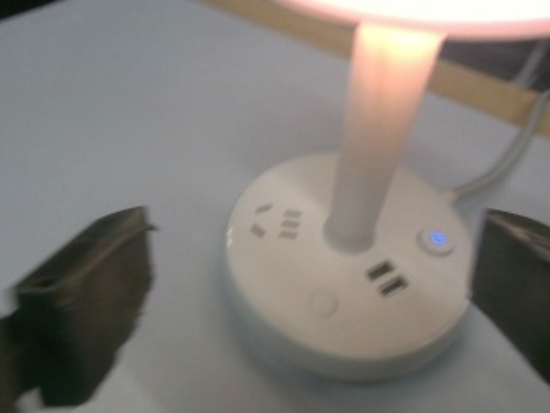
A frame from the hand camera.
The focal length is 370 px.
Give a pixel on a round push button, and its distance along the optical axis in inches. column 322, row 303, 6.0 inches
Find the small blue-lit button and give the pixel. column 433, row 240
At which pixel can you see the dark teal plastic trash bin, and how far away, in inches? There isn't a dark teal plastic trash bin in this view.
